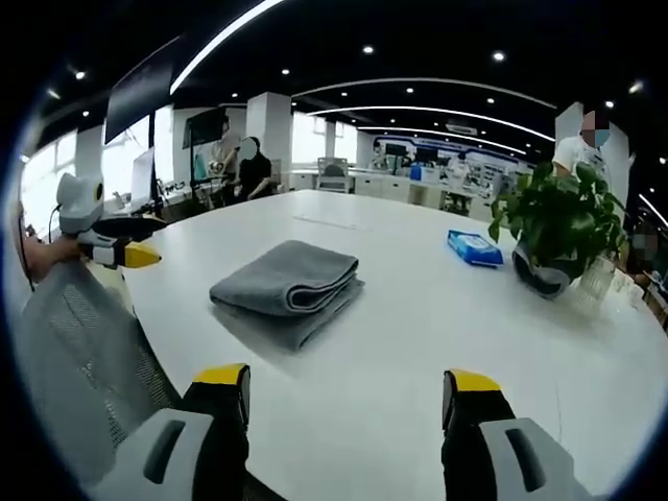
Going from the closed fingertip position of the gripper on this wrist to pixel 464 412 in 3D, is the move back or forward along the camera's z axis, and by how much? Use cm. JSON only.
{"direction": "back", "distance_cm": 6.9}

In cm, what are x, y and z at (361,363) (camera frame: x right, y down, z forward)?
(2.2, 10.9, 22.0)

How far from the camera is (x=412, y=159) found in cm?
505.8

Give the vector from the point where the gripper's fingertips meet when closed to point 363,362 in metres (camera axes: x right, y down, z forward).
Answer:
(0.013, 0.054, 0.095)

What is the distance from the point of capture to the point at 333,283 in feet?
0.987

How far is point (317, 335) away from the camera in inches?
10.14

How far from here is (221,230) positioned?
610mm

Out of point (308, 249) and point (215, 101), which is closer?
point (308, 249)

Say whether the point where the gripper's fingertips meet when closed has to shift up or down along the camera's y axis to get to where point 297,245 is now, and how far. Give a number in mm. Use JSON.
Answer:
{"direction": "up", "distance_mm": 87}

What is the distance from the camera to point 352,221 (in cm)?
72.6

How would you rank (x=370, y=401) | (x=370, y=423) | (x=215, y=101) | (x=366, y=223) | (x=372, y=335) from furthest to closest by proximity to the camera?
(x=215, y=101)
(x=366, y=223)
(x=372, y=335)
(x=370, y=401)
(x=370, y=423)

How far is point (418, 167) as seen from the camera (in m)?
2.916

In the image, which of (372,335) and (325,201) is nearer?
(372,335)

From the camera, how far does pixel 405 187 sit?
2540mm

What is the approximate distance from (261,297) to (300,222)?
47.6 centimetres

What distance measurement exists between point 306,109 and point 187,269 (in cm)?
539.9

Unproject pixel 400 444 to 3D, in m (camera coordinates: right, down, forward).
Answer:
(0.050, 0.153, 0.134)

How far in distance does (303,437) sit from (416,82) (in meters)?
4.653

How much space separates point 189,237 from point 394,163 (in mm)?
5399

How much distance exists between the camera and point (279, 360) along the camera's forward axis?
21.6 cm

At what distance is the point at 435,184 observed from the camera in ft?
9.172

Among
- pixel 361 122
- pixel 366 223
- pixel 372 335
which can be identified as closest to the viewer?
pixel 372 335

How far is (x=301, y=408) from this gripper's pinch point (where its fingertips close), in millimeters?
98

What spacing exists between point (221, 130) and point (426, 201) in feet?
10.102

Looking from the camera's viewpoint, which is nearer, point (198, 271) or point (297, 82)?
point (198, 271)

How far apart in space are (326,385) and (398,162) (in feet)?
18.649

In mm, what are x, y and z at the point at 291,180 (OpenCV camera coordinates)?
(-751, -1258, 3116)
